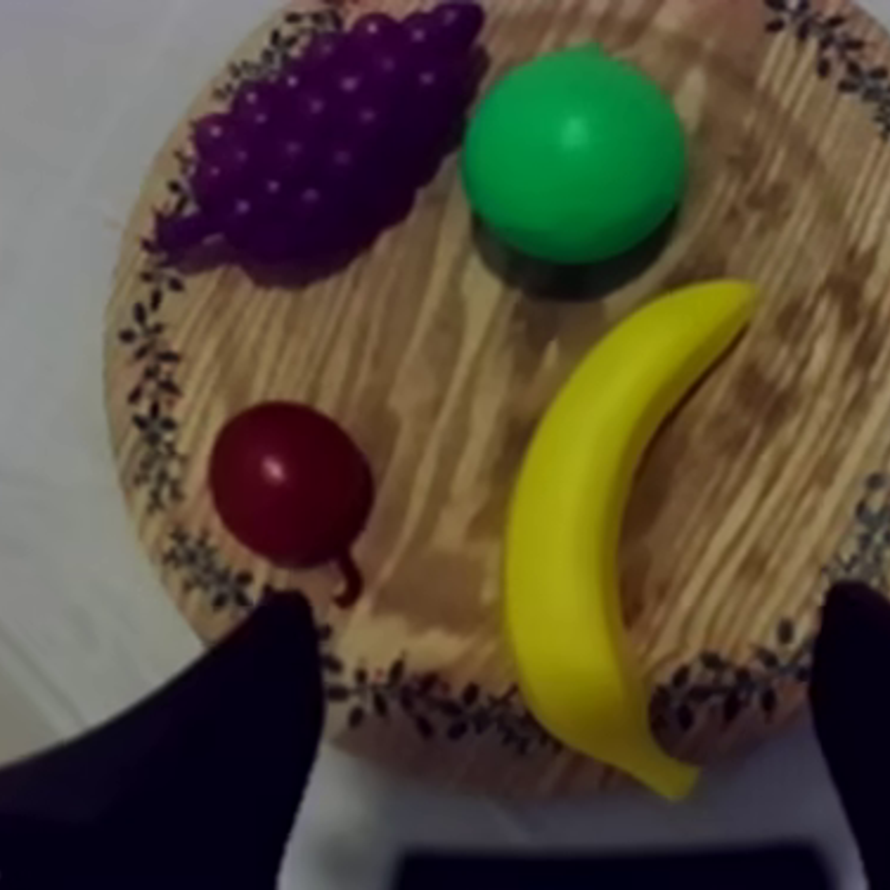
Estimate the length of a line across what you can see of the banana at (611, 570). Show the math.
True span ≈ 13.8 cm
Endpoints: (589, 756), (642, 309)
Span in the image = √((642 − 589)² + (756 − 309)²) = 450 px
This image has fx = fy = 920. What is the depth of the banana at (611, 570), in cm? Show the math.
Depth = focal length × true span / span in the image = 920 × 13.8 / 450 = 28.2 cm
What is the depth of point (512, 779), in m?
0.29
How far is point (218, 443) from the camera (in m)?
0.28
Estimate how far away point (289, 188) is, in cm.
29.8
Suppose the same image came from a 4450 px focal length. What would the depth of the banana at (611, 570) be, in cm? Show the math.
Depth = focal length × true span / span in the image = 4450 × 13.8 / 450 = 136.5 cm
